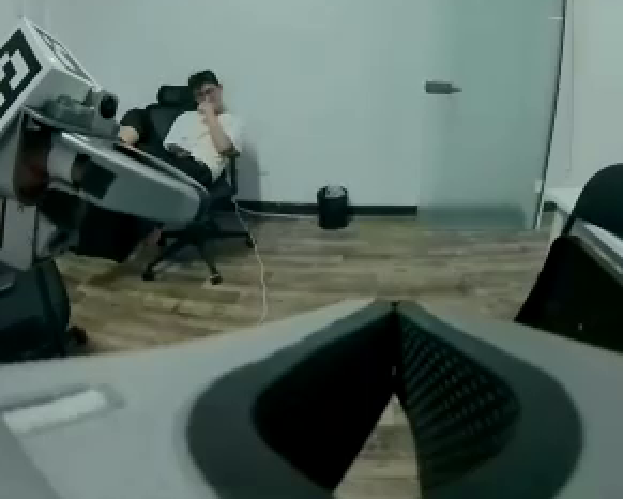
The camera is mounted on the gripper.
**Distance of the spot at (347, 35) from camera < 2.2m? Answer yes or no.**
yes

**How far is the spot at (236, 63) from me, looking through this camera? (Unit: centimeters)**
198cm

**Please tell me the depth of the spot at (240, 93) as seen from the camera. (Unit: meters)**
2.09m

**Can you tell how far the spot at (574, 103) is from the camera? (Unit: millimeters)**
1689mm

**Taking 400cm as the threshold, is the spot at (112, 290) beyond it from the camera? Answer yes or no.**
no

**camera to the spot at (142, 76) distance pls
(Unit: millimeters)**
2163mm

